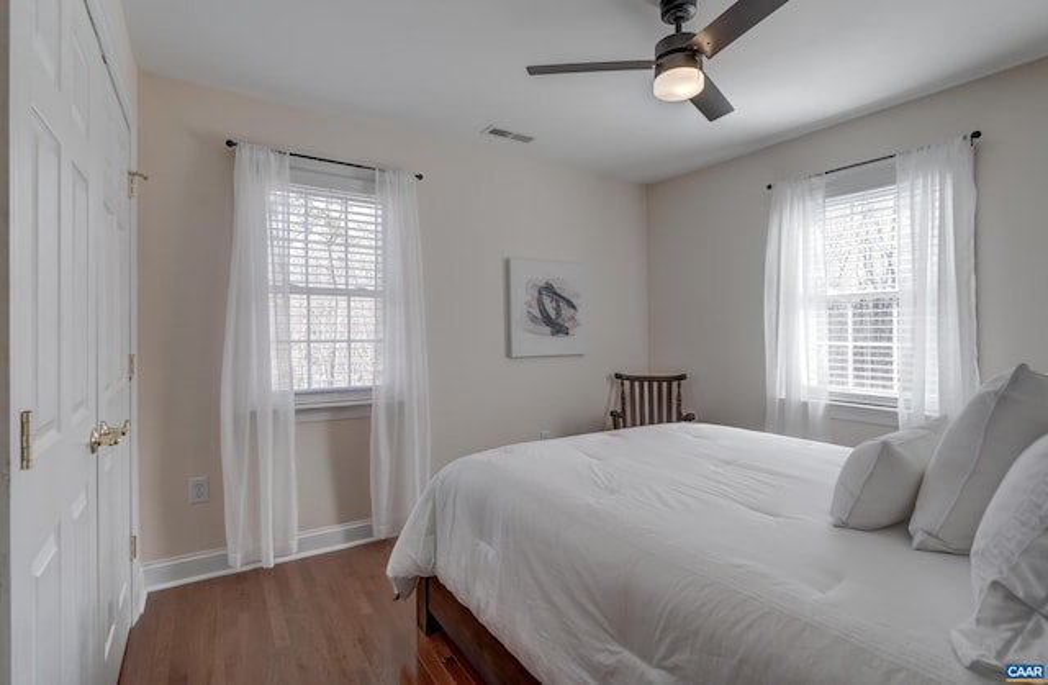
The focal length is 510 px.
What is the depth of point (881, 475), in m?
1.279
